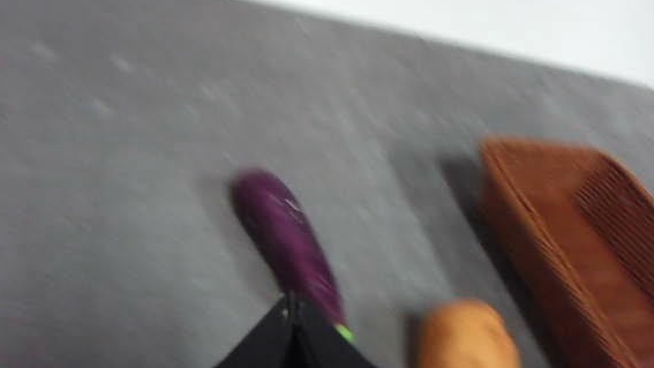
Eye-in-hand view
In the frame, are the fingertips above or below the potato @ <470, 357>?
Above.

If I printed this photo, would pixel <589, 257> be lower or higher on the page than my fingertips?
Higher.

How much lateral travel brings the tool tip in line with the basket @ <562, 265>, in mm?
Right 211 mm.

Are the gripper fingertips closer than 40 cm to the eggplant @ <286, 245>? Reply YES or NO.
YES.

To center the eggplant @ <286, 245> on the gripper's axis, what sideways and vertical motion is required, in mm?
Left 5 mm, down 80 mm.

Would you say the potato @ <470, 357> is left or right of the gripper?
Right.

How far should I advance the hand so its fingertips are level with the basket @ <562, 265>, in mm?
256 mm.

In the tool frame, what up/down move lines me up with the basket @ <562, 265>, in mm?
Down 116 mm.

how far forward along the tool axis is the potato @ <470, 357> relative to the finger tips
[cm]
15.6 cm.

